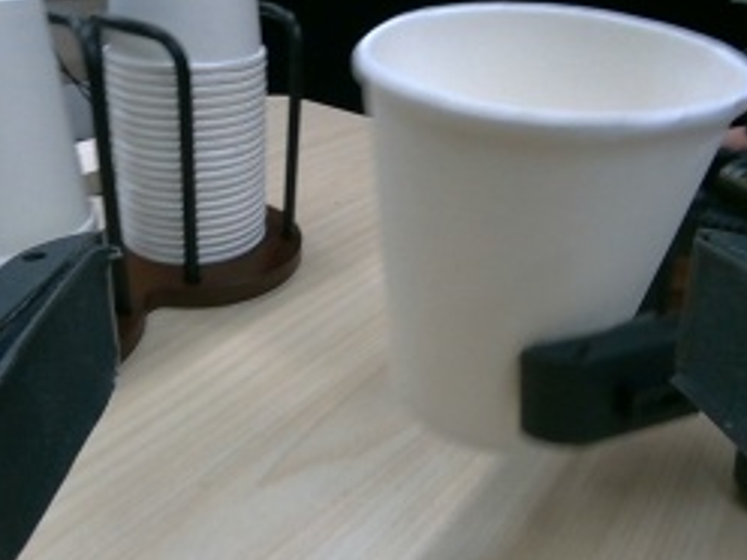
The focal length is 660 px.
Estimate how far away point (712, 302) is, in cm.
8.7
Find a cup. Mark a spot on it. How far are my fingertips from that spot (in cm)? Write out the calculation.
Where the fingertips would meet: at (402, 254), depth ≈ 11.4 cm
Cup: at (543, 212), depth ≈ 12.4 cm
Forward = object depth − fingertip depth = 12.4 − 11.4 = 1.0 cm
Right of the fingertips ≈ 2.8 cm
Down from the fingertips ≈ -0.7 cm
Distance = √(forward² + right² + down²) = √(1.0² + 2.8² + (-0.7)²) = 3.1 cm
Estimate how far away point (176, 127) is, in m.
0.286
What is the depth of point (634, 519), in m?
0.213
